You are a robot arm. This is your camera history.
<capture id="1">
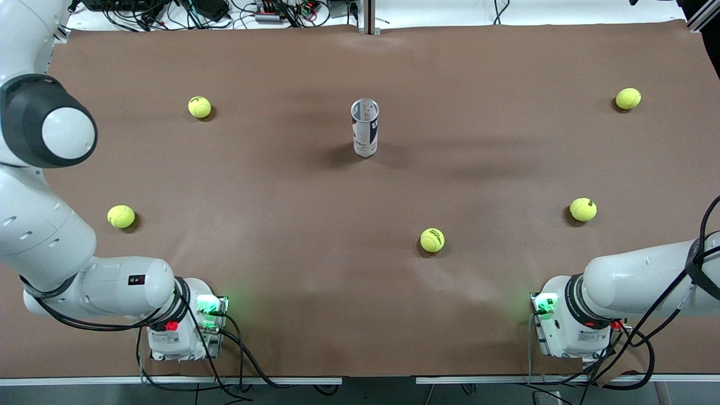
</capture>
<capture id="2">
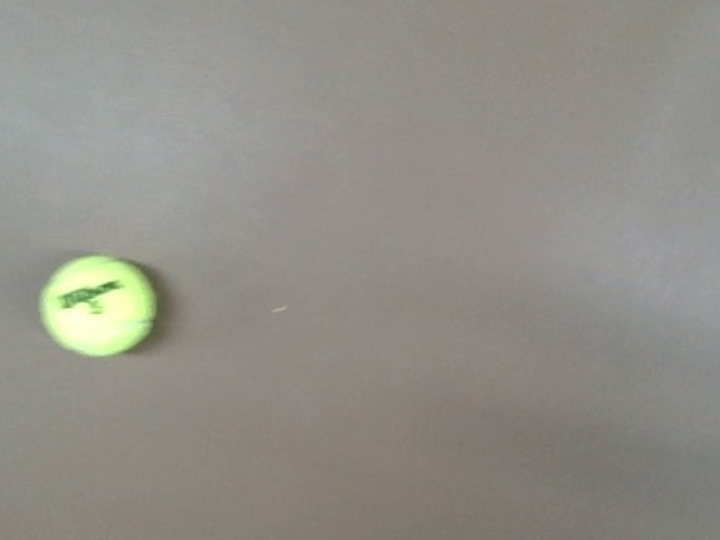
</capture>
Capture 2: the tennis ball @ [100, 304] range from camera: 489 millimeters.
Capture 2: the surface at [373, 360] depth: 557 millimeters.
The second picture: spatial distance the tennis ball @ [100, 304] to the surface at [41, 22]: 210 millimeters.
